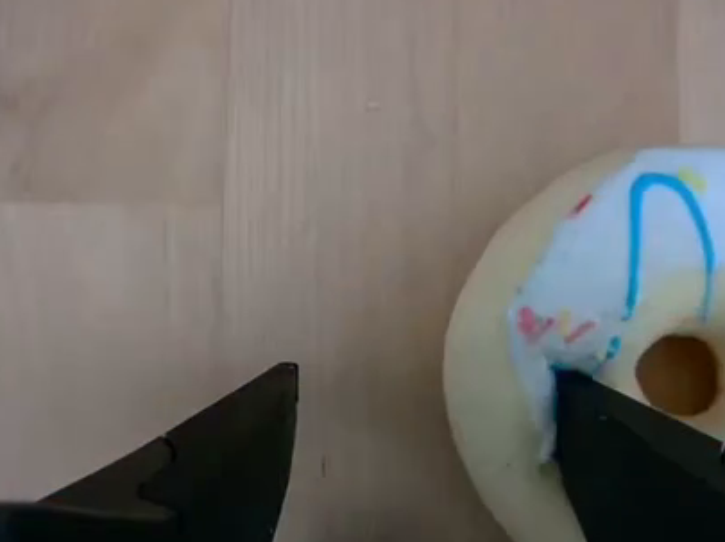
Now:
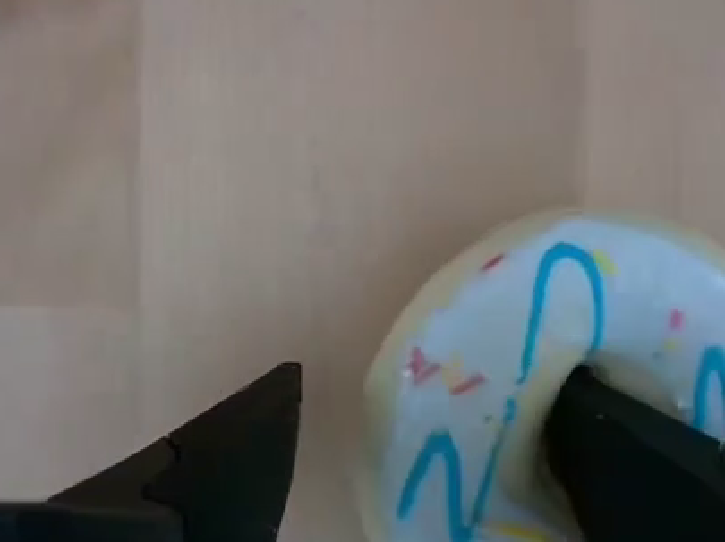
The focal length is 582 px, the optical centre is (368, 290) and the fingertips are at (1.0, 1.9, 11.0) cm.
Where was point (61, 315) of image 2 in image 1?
[137, 215]
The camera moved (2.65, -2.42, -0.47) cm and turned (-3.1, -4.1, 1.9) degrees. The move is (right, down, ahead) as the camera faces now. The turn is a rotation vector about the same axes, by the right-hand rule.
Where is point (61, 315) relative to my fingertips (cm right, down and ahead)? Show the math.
Match in image 1: (137, 215)
Lens distortion: small
With the camera's turn undone = (137, 215) rotated by (3.1, 4.1, -1.9) degrees = (180, 192)
Shift in y = 192 − 315 = -123 px
Pixels from centre = 192 − 290 = -98 px
Depth = (focal length × move down − pixels from centre × move ahead) / shift = (582 × (-2.42) − (-98) × (-0.47)) / (-123) = (-1408.44 − 46.06) / (-123) = -1454.5 / (-123) = 11.8 cm
Right of the camera = (x − centre x) × depth / focal length = (61 − 368) × 11.8 / 582 = -6.2 cm
Down from the camera = (y − centre y) × depth / focal length = (315 − 290) × 11.8 / 582 = 0.5 cm
Offset = (right, down, depth) − fingertips = (-6.2, 0.5, 11.8) − (1.0, 1.9, 11.0) = (-7.2, -1.4, 0.8) cm
Between the fingers? no
